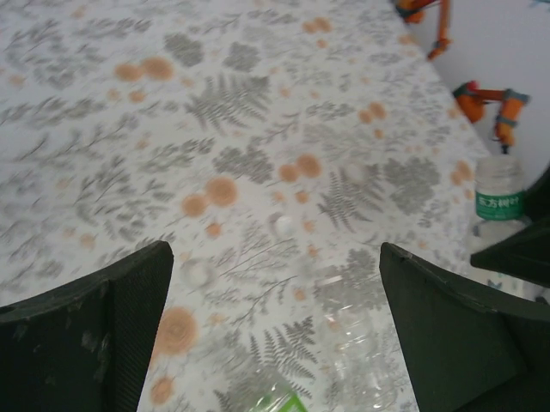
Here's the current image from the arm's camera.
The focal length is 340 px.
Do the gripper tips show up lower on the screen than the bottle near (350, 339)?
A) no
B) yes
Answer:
A
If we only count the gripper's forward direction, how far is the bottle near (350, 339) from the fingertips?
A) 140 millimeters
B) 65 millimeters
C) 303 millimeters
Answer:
B
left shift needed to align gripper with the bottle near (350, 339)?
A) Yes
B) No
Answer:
B
